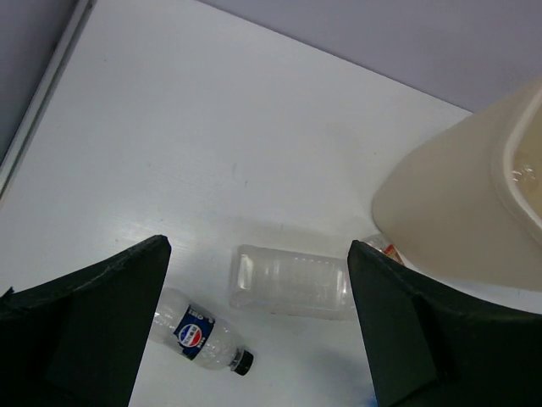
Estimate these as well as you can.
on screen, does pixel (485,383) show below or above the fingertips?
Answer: Below.
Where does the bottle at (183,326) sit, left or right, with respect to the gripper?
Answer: Left.
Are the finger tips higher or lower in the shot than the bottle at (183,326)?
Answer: Higher.
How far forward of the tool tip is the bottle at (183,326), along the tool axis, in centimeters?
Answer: Approximately 6.0 cm.
